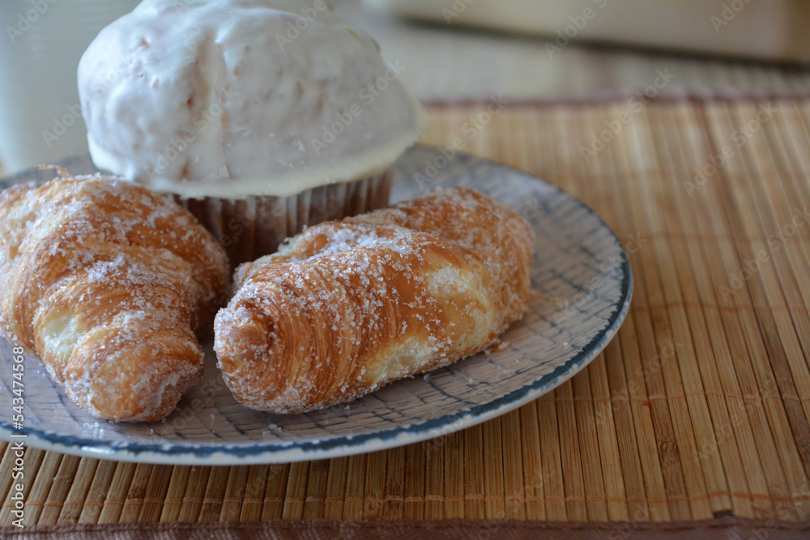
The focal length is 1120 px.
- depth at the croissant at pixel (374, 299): 30.4cm.
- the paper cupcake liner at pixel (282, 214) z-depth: 36.0cm.
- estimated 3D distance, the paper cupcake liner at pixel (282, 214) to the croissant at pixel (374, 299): 6.9cm.
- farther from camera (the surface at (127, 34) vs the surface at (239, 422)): The surface at (127, 34).
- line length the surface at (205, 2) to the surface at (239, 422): 14.2cm.
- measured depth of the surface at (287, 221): 36.4cm.
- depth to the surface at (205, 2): 35.8cm.
